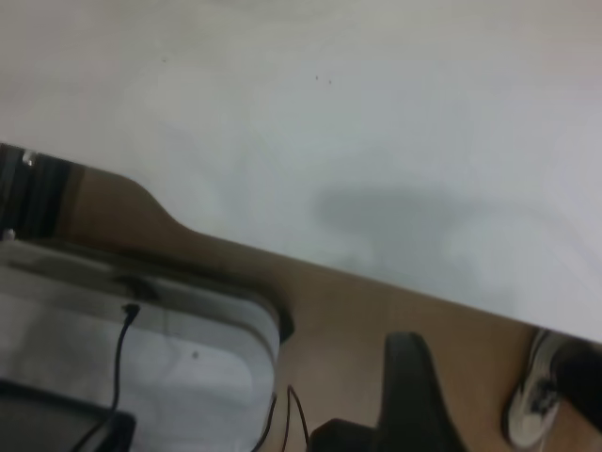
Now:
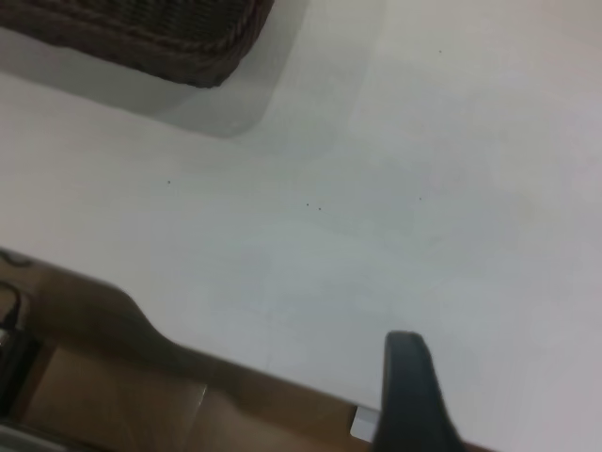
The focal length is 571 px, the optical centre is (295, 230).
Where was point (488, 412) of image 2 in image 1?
[498, 282]
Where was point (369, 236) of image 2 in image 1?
[385, 111]
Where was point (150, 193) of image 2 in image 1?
[148, 76]
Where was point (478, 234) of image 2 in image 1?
[504, 101]
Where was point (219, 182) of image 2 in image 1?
[220, 58]
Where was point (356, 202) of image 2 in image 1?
[371, 73]
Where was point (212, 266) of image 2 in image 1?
[222, 155]
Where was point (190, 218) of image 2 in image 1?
[194, 103]
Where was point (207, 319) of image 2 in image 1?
[223, 209]
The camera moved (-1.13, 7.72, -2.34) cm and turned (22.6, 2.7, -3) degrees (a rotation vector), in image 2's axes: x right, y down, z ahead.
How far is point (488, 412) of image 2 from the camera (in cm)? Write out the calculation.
Same point in image 1: (498, 282)
Lens distortion: small
Corrected for the turn = (498, 282) rotated by (-22.6, -2.7, 3) degrees = (482, 540)
Shift in y = 540 − 412 = 128 px
Pixels from centre = 540 − 230 = 310 px
Depth = (focal length × move down − pixels from centre × move ahead) / shift = (571 × 7.72 − 310 × (-2.34)) / 128 = (4408.12 − (-725.4)) / 128 = 5133.52 / 128 = 40.1 cm
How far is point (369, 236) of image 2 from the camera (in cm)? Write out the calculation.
Same point in image 1: (385, 111)
Lens distortion: small
Corrected for the turn = (385, 111) rotated by (-22.6, -2.7, 3) degrees = (357, 343)
Shift in y = 343 − 236 = 107 px
Pixels from centre = 343 − 230 = 113 px
Depth = (focal length × move down − pixels from centre × move ahead) / shift = (571 × 7.72 − 113 × (-2.34)) / 107 = (4408.12 − (-264.42)) / 107 = 4672.54 / 107 = 43.7 cm
